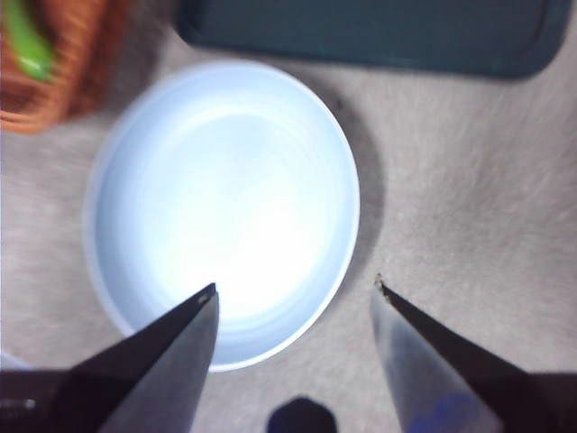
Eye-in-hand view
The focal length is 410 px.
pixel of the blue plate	(136,299)
